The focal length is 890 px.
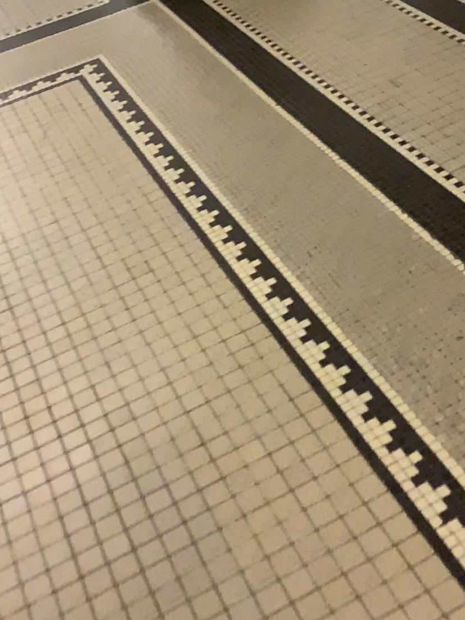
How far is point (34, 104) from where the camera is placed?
2.81 metres

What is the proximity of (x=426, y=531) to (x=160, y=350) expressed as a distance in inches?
26.8

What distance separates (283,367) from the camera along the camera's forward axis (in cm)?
171

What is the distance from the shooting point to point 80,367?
1834mm

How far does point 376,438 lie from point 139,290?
69 centimetres

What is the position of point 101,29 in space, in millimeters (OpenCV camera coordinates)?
(-470, -1007, 3171)

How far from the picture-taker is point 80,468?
1.63m

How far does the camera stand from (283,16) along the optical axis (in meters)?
2.91

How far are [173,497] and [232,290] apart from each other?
0.52 m

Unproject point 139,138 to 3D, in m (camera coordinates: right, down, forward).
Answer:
(-0.26, -0.48, 2.48)

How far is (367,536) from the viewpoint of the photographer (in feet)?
4.57

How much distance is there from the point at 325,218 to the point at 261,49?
3.11ft

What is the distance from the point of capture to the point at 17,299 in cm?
205

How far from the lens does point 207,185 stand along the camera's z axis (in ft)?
7.29

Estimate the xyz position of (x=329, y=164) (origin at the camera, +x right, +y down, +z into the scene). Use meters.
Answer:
(0.24, -0.36, 2.19)

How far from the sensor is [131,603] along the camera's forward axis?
1.40m
